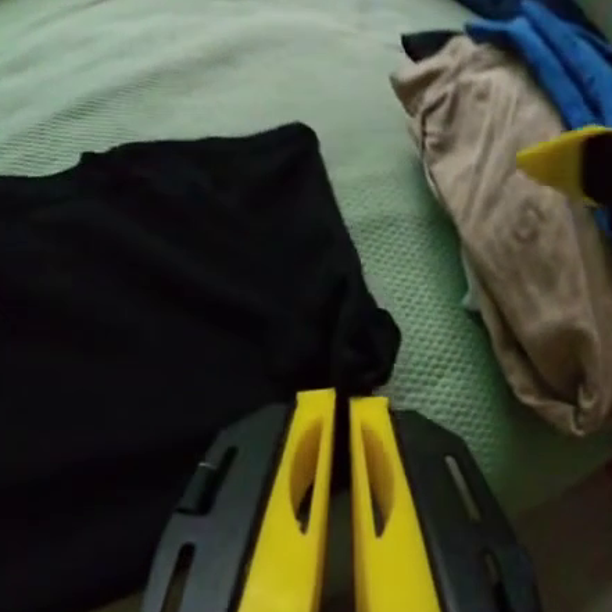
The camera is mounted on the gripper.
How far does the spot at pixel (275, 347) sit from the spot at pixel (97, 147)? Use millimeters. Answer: around 333 mm
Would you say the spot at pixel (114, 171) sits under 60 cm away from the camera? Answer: yes
